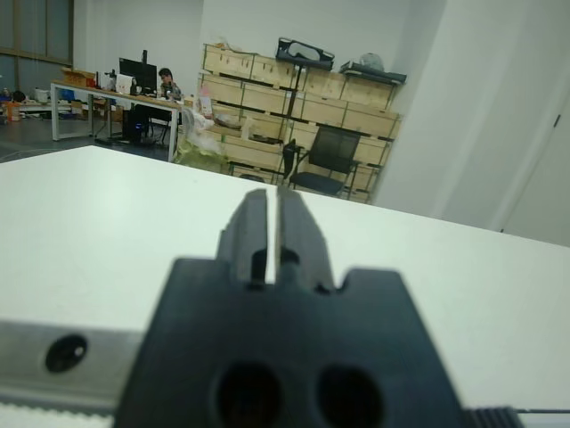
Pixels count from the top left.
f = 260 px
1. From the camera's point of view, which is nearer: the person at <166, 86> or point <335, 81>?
point <335, 81>
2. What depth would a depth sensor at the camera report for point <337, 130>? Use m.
about 2.56 m
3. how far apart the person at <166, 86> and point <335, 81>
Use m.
about 2.20 m
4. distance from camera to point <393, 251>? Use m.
about 0.45 m
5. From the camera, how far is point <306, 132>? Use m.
about 2.90 m
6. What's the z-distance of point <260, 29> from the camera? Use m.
about 3.13 m
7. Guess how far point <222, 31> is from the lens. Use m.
about 3.19 m
